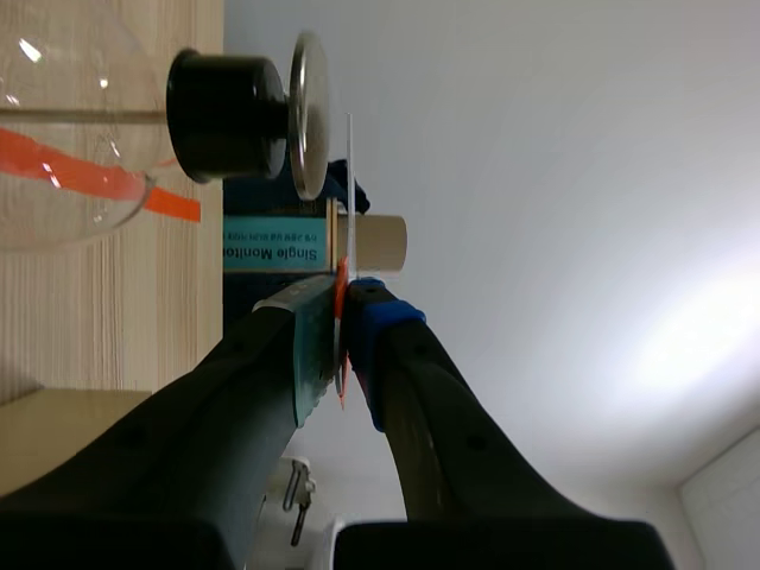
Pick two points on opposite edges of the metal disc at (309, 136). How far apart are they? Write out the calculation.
True size ≈ 4.6 cm
Endpoints: (309, 31), (309, 200)
Size in the image = 200 - 31 = 169 px
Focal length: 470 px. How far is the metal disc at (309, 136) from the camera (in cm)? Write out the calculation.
Distance = focal length · true size / size in the image = 470 · 4.6 / 169 = 12.8 cm
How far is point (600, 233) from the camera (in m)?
1.152
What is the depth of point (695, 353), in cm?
150.0
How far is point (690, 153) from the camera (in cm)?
98.2
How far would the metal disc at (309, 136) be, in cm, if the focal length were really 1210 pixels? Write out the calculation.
Distance = focal length · true size / size in the image = 1210 · 4.6 / 169 = 32.9 cm
